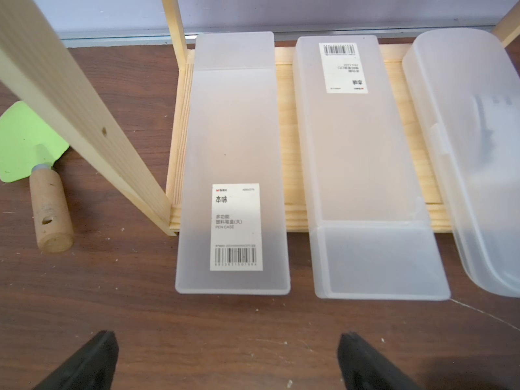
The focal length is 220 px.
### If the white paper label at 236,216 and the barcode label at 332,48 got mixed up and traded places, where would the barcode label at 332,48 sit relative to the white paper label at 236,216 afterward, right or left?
left

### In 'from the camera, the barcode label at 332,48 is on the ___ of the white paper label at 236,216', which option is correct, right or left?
right

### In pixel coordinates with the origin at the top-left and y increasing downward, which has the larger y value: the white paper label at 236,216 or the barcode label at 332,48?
the white paper label

